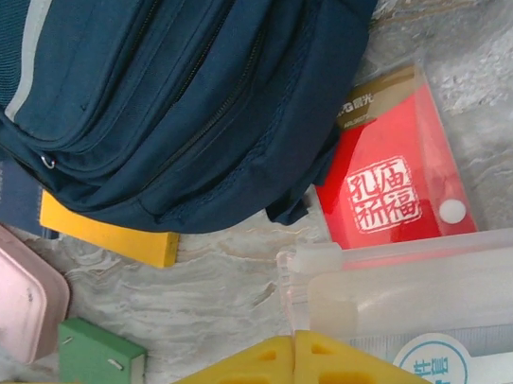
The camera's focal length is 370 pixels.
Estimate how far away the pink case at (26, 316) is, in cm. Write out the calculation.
Actual span ≈ 10.7 cm
Edge pixels: (26, 246), (26, 362)
Apparent span = 362 - 246 = 116 px
Depth = focal length * actual span / apparent span = 370 * 10.7 / 116 = 34.1 cm
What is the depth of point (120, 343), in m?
0.309
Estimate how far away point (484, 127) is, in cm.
18.7
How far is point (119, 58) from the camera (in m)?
0.193
